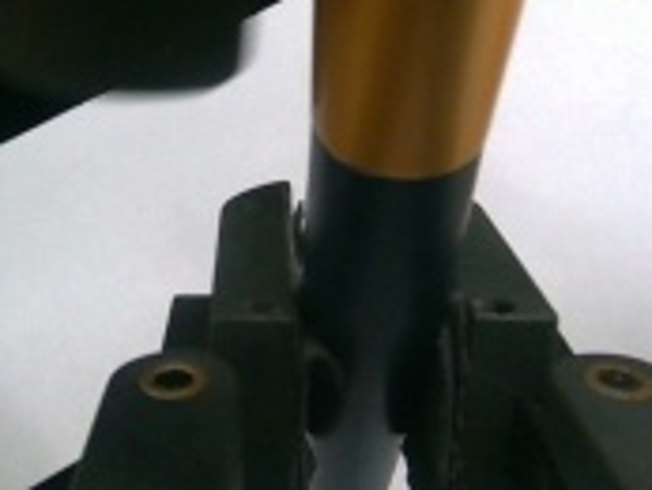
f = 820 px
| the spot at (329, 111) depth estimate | 0.067 m |
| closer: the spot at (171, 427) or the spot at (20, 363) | the spot at (171, 427) |
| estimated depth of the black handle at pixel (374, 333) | 0.080 m |
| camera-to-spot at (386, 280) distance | 0.076 m |
